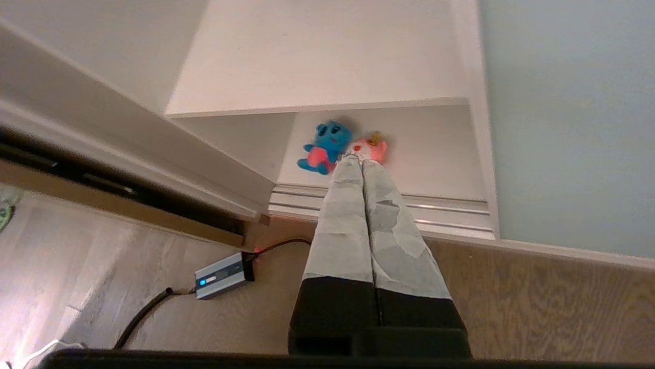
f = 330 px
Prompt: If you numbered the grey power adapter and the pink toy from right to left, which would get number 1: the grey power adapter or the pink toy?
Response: the pink toy

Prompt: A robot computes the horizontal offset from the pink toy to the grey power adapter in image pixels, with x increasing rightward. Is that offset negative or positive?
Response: negative

